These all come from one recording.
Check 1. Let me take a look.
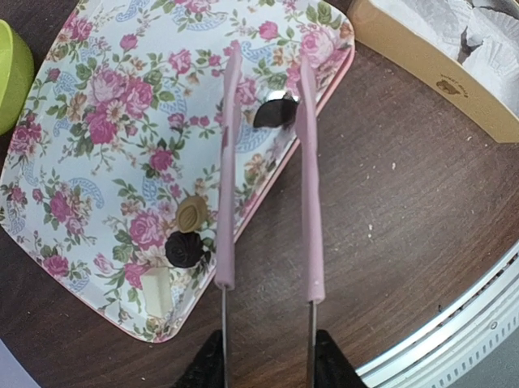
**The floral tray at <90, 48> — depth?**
0.167 metres

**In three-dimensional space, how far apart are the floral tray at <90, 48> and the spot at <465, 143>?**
0.327 metres

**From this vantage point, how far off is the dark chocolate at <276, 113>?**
0.171 metres

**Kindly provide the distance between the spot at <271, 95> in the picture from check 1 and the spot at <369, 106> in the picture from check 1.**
0.074 metres

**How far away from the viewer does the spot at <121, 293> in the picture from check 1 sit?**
0.200 metres

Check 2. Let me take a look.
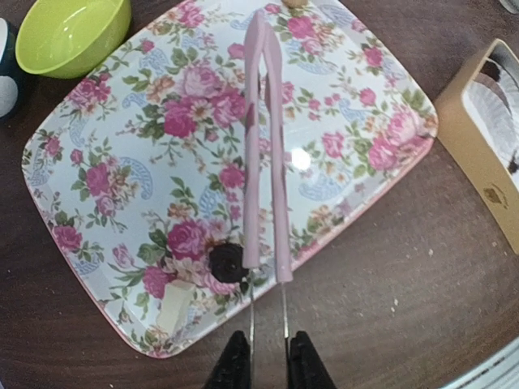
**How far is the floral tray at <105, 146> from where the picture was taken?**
0.185 metres

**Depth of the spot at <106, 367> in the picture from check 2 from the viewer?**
0.187 metres

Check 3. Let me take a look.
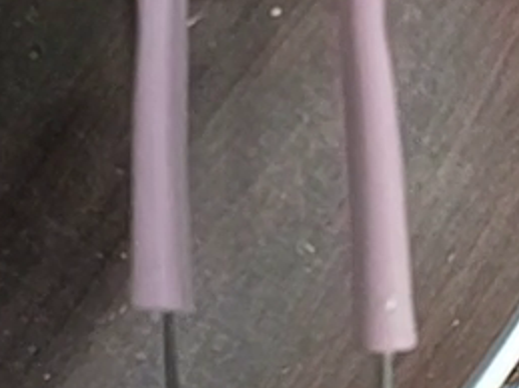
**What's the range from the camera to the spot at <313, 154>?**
0.177 metres

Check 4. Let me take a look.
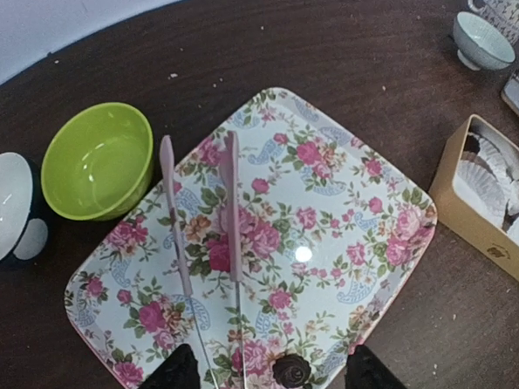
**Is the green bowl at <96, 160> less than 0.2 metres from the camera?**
no

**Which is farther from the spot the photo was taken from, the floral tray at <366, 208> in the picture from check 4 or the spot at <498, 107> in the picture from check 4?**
the spot at <498, 107> in the picture from check 4

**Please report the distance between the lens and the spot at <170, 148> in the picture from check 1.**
0.182 metres

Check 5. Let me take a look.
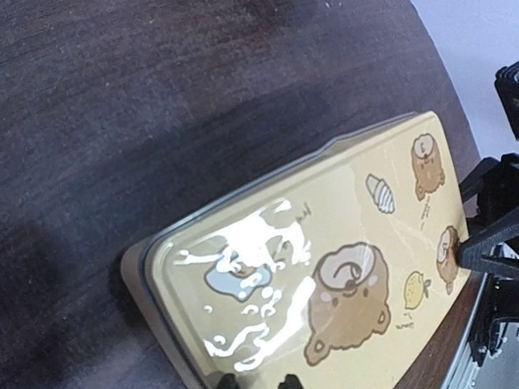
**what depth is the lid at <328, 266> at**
0.120 metres

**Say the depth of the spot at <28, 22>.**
0.116 metres

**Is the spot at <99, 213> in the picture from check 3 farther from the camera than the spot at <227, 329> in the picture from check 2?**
no

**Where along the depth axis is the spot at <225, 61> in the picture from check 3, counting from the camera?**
0.166 metres

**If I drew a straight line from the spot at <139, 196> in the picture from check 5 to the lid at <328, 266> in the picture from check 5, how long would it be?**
0.084 metres

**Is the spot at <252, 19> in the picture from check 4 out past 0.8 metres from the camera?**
no

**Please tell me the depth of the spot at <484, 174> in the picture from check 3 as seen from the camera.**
0.192 metres

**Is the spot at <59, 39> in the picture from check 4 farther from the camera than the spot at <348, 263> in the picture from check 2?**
yes

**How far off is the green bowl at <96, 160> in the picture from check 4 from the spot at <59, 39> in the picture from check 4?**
0.298 metres

